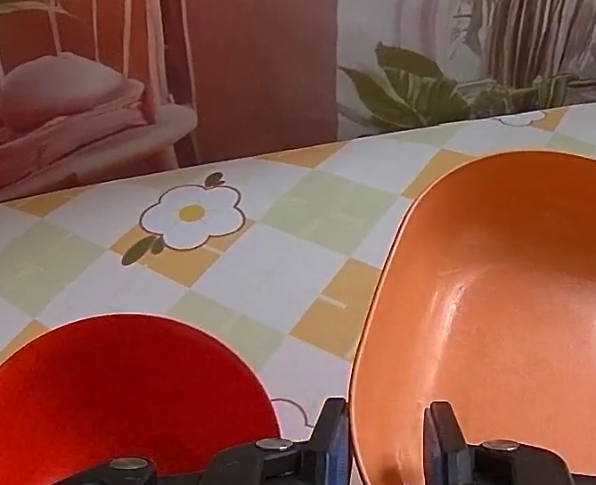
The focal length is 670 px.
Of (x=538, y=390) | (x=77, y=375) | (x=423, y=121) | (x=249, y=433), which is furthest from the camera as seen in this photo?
(x=423, y=121)

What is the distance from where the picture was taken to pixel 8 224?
0.367m

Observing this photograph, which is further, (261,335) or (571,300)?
(261,335)

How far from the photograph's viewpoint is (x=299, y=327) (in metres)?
0.307

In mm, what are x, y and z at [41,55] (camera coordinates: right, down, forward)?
(-179, -127, 422)

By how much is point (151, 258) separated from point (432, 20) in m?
0.312

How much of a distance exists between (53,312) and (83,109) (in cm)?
19.6

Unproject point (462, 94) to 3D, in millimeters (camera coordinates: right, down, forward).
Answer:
(142, -130, 562)

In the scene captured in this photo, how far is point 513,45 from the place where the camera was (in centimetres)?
55.0

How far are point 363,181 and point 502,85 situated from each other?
0.858 feet

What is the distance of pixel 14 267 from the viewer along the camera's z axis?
34.0 centimetres

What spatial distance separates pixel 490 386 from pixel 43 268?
0.255m

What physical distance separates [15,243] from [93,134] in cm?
14.4

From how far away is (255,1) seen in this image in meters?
0.454

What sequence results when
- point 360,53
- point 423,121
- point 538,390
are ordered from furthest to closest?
point 423,121
point 360,53
point 538,390

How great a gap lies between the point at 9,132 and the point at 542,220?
38.2 centimetres

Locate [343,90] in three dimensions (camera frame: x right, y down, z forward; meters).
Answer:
(0.035, -0.123, 0.528)

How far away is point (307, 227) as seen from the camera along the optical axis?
0.354 meters

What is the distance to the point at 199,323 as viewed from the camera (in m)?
0.311

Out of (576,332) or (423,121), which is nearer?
(576,332)

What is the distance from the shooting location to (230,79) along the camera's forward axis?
493 mm

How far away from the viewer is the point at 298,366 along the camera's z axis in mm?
292

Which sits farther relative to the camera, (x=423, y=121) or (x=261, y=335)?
(x=423, y=121)
